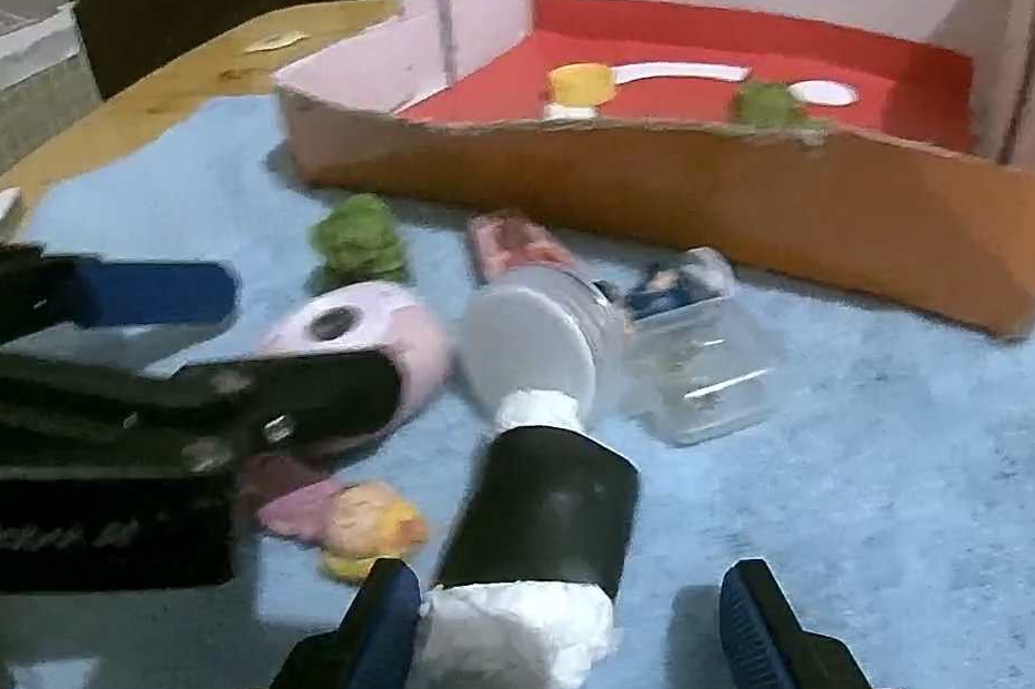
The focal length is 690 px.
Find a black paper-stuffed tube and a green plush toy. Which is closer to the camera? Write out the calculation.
Black paper-stuffed tube: pixel (518, 616), depth ~ 10.9 cm
Green plush toy: pixel (358, 241), depth ~ 18.3 cm
Depths: 10.9 < 18.3
Answer: black paper-stuffed tube
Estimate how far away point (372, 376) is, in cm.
13.8
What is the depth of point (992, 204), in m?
0.14
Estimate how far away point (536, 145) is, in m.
0.18
